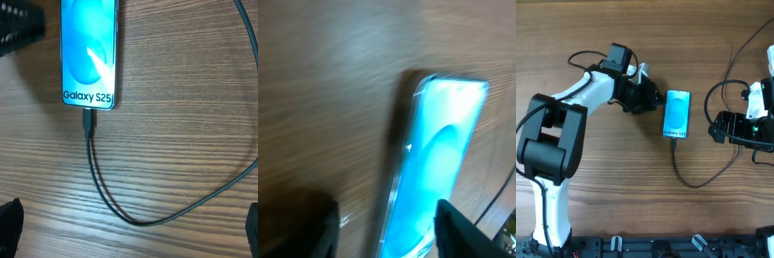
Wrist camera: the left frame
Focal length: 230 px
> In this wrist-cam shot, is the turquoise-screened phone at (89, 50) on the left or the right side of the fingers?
left
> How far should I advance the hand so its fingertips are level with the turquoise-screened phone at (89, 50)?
roughly 18.6 cm
